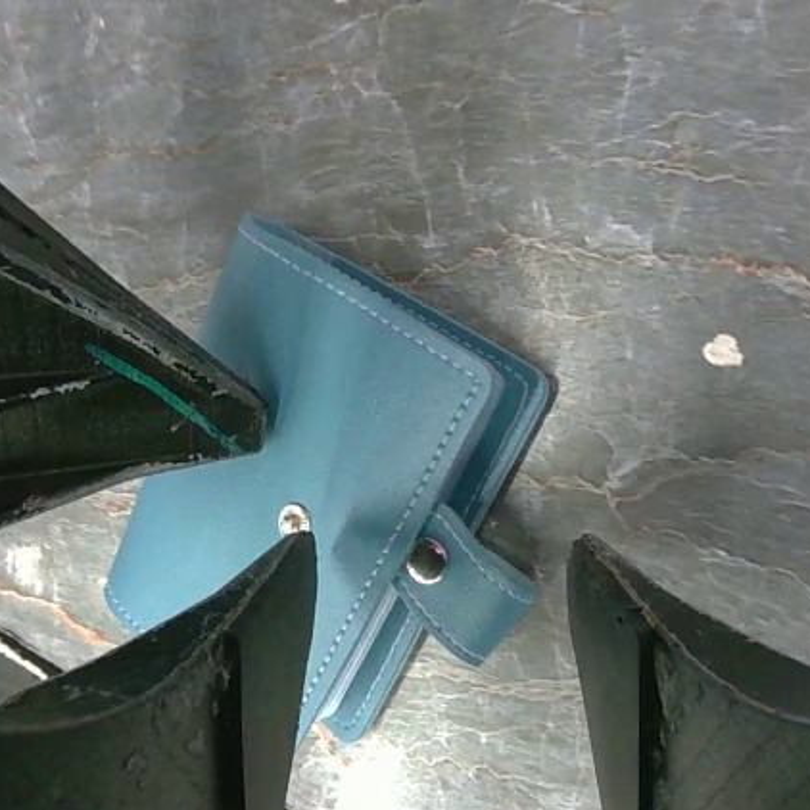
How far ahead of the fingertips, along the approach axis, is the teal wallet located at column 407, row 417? 0.022 m
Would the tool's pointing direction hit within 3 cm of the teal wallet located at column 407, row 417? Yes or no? yes
